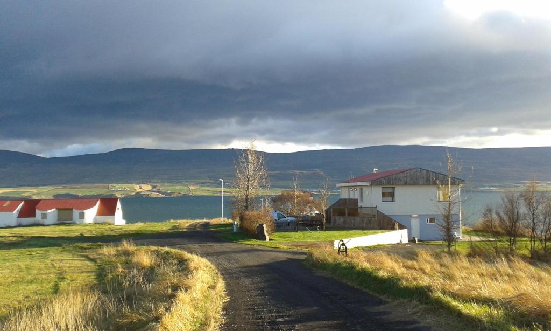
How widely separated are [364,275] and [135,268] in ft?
34.8

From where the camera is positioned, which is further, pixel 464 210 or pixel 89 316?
pixel 464 210

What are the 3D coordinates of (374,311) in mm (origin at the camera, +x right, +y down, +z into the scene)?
(2044, 3008, 9031)

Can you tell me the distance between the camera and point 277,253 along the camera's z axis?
20.9m

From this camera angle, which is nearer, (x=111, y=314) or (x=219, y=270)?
(x=111, y=314)

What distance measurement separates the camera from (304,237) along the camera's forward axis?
30453 millimetres

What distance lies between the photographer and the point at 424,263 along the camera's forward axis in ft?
56.6

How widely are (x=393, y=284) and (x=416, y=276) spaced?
1.01m

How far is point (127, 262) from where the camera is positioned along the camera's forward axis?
2077 centimetres

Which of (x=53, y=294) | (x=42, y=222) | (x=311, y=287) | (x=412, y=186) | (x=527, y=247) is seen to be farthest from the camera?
(x=42, y=222)

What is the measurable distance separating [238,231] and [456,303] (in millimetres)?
27328

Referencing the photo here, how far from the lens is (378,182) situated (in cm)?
4069

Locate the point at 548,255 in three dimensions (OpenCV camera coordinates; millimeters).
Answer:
(16773, 5536, 26938)

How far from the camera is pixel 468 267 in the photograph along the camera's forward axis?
53.6ft

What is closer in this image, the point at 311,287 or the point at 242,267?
the point at 311,287

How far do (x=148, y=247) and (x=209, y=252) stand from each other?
4.29 m

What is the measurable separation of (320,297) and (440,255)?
13516 mm

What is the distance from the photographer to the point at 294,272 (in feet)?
47.9

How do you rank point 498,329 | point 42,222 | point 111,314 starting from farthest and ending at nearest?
point 42,222
point 111,314
point 498,329

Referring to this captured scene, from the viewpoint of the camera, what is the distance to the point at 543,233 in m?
31.4

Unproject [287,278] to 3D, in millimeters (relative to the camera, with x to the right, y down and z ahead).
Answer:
(374, 3480, 13539)

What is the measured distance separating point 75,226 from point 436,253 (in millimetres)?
47563

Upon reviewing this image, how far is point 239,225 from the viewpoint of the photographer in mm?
37312
